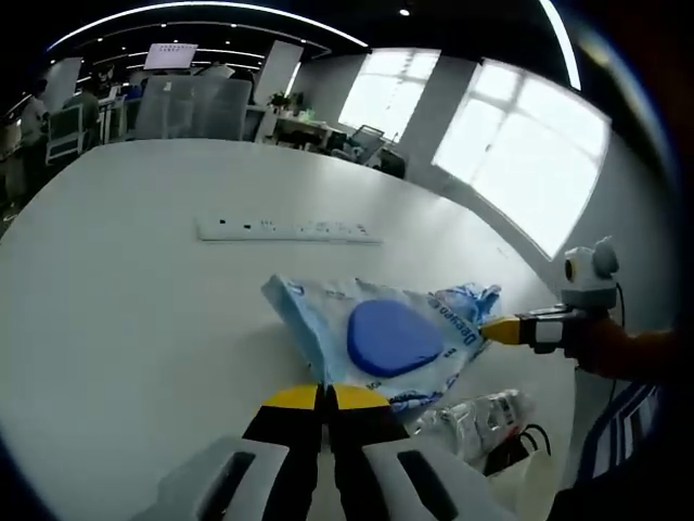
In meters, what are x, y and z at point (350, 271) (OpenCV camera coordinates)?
(0.013, -0.004, 0.272)

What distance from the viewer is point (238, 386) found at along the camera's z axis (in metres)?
0.14

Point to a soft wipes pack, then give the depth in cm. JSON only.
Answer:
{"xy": [325, 315], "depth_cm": 15.9}

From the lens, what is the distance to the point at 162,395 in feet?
0.36

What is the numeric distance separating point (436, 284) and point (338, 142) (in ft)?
8.72

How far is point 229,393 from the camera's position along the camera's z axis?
132mm

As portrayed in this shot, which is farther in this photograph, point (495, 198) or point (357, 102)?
point (357, 102)

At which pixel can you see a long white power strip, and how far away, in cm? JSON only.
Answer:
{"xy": [287, 229], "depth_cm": 29.6}

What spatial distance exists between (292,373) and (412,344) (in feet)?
0.31

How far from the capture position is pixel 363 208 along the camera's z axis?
422mm

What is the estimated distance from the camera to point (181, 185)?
0.31m

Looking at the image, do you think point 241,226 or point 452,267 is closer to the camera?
point 241,226

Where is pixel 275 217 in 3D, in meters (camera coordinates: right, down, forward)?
(-0.090, -0.081, 0.310)

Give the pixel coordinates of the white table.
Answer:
[119,293]

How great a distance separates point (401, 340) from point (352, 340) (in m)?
0.04

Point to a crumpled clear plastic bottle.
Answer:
(478, 418)

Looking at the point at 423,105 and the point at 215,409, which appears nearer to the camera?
the point at 215,409

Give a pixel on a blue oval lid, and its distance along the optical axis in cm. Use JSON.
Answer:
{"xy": [392, 337], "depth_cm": 16.3}

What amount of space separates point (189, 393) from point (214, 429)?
31 millimetres

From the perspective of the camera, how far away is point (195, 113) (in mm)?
606

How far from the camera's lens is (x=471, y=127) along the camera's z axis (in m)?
1.81

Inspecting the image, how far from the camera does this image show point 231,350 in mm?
157
